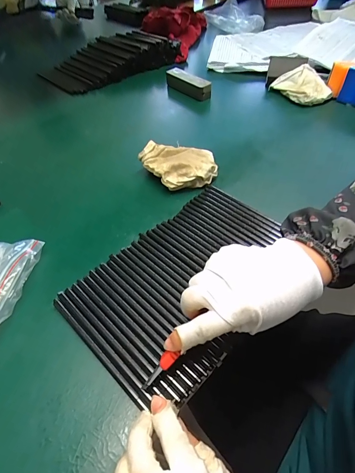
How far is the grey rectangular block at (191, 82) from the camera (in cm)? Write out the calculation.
Opposite edges: (166, 74), (211, 94)
Real size ≈ 10.6 cm
Size in pixels = sqrt((211 - 166)^2 + (94 - 74)^2) = 49 px
Focal length ≈ 280 px
Distance from the camera = focal length * real size / size in pixels = 280 * 10.6 / 49 = 60.6 cm
